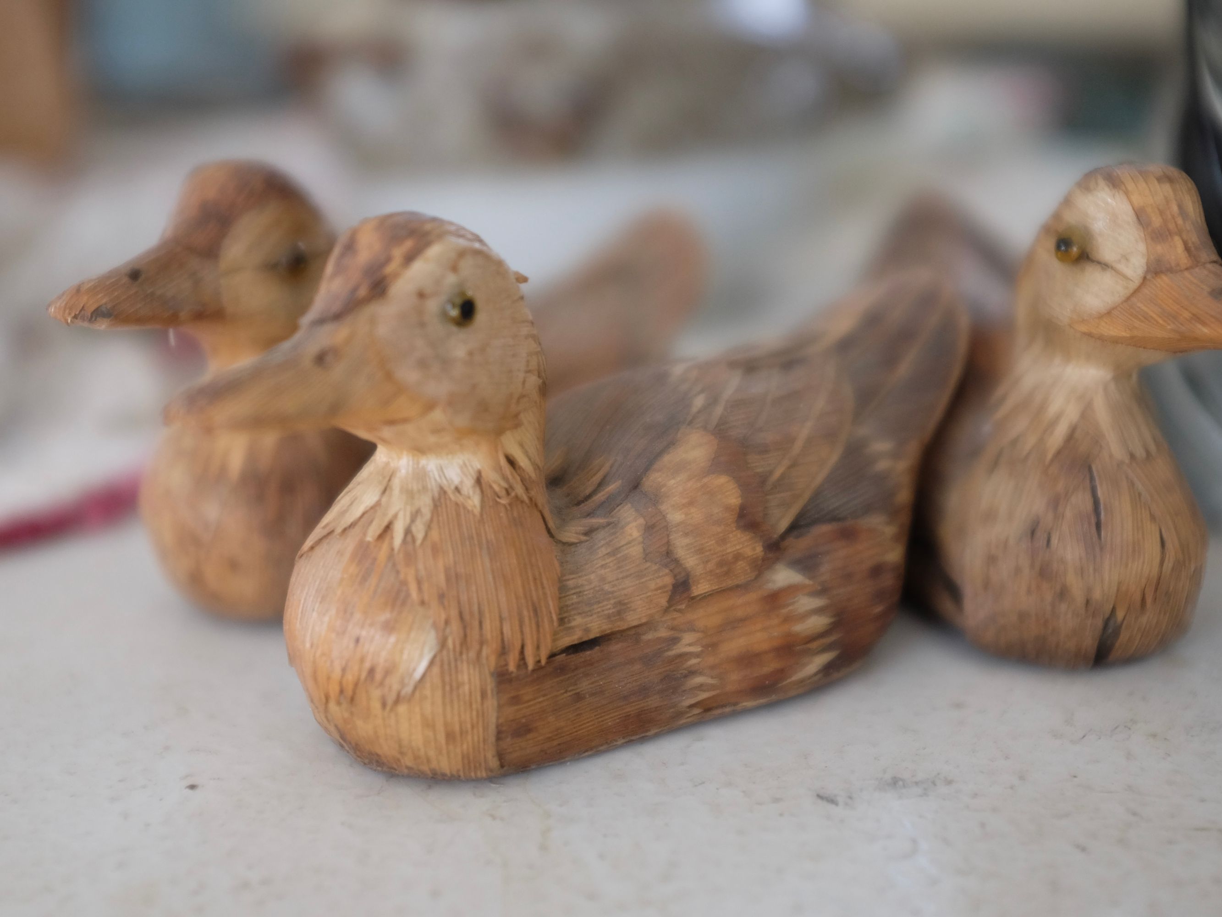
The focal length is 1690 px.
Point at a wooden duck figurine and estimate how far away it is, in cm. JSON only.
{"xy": [586, 532], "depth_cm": 32.6}
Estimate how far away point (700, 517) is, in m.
0.330
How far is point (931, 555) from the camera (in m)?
0.380
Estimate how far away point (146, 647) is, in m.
0.386
